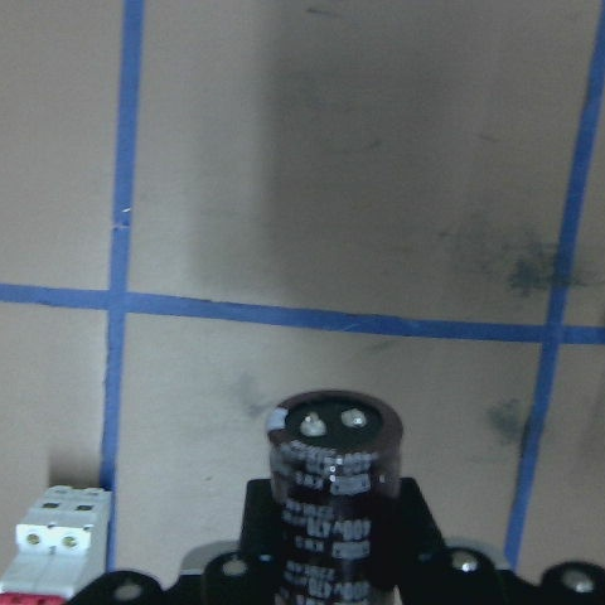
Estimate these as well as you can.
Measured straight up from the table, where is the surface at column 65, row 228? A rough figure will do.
0 mm.
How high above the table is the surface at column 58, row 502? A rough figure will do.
18 mm.
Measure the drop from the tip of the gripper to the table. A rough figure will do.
167 mm.
